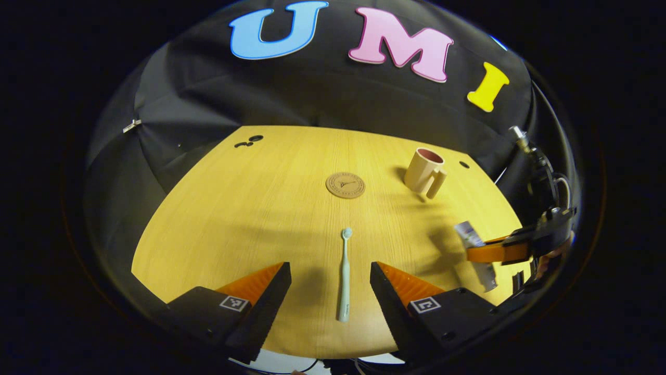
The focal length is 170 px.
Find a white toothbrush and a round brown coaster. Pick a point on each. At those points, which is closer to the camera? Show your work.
White toothbrush: pixel (343, 315), depth: about 15.5 cm
Round brown coaster: pixel (345, 185), depth: about 35.9 cm
Depths: 15.5 < 35.9
Closer to the camera: white toothbrush
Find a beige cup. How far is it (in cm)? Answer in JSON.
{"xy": [426, 164], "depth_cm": 32.4}
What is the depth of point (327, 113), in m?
0.544
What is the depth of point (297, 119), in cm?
56.4
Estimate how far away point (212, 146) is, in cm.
52.9
